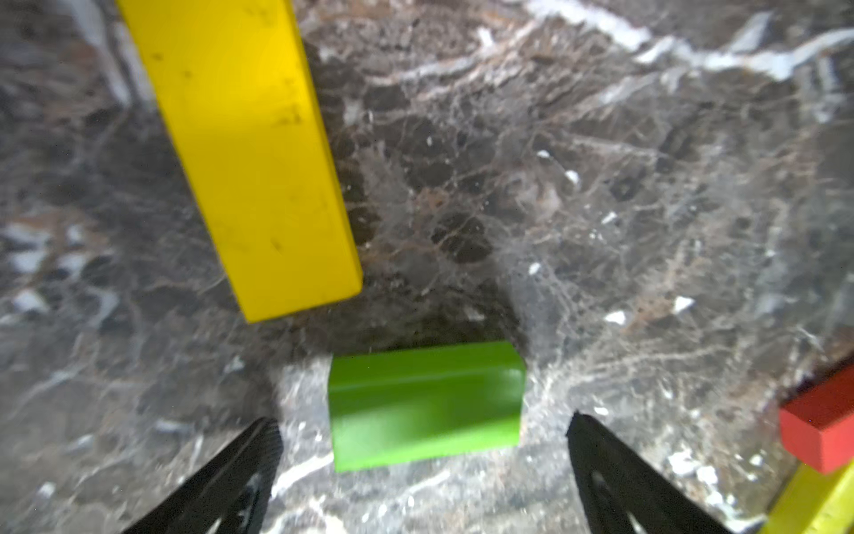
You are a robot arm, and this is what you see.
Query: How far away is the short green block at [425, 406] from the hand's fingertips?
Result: The fingertips are 0.017 meters from the short green block at [425, 406].
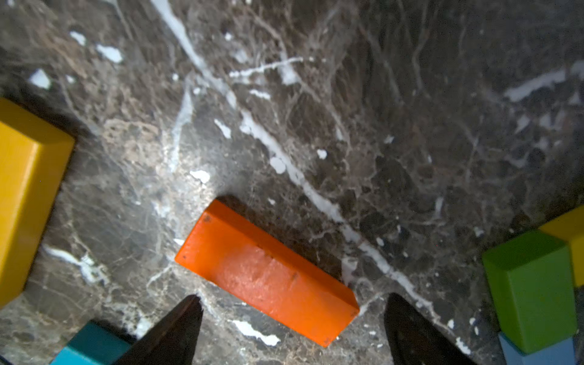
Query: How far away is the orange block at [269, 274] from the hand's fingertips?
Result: The fingertips are 0.016 meters from the orange block at [269, 274].
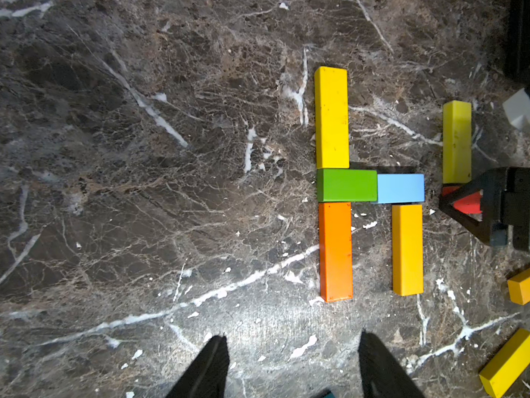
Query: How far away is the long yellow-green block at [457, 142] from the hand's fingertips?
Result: The fingertips are 0.298 meters from the long yellow-green block at [457, 142].
